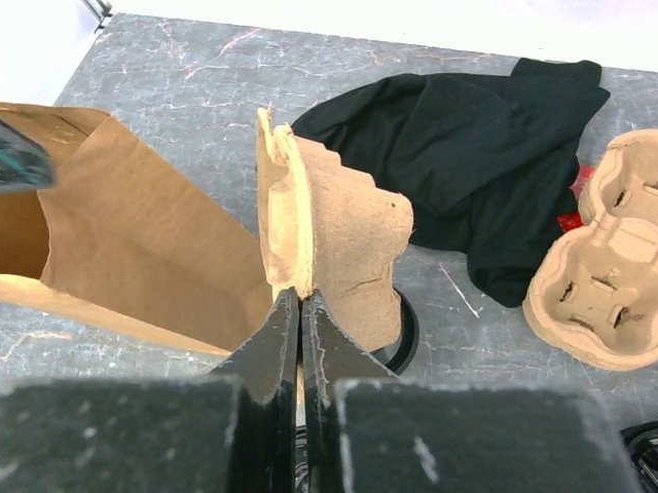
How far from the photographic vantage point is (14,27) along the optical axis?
72.8cm

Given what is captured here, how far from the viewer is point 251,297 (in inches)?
17.59

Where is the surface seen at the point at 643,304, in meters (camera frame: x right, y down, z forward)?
(0.264, 0.049, 0.385)

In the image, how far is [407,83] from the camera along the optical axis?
19.78 inches

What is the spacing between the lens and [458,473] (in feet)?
0.10

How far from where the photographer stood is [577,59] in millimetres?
552

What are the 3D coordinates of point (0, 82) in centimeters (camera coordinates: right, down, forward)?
(-56.5, -28.2, 73.0)

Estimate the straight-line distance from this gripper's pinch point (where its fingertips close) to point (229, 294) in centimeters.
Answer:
27.4

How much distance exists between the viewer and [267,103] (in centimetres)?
63.3

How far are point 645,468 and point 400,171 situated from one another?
32.7 centimetres

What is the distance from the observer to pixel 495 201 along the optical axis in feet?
1.47

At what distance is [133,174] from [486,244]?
0.33 m

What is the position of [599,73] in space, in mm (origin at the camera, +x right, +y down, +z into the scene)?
(306, -196, 515)

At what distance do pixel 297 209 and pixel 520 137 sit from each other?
1.230ft

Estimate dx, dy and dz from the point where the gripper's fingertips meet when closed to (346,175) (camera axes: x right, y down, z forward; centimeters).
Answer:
(1.5, -4.2, 0.6)

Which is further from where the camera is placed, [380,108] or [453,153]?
[380,108]

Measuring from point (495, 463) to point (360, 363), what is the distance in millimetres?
55

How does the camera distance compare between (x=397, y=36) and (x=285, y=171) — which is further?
(x=397, y=36)

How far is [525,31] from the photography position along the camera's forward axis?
562mm

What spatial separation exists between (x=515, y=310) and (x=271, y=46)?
50.9 centimetres

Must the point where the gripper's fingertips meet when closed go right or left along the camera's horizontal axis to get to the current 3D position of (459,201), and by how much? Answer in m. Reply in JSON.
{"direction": "right", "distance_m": 0.134}

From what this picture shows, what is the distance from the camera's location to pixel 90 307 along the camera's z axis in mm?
269

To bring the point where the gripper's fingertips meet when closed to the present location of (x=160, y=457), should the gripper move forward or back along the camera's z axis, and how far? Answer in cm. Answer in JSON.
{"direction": "back", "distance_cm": 11.9}

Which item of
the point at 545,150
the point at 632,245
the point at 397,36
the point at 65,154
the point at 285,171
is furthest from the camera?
the point at 397,36

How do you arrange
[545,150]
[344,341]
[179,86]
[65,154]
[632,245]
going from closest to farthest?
1. [344,341]
2. [65,154]
3. [632,245]
4. [545,150]
5. [179,86]

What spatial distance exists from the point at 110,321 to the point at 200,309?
0.233ft

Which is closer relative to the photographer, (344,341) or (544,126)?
(344,341)
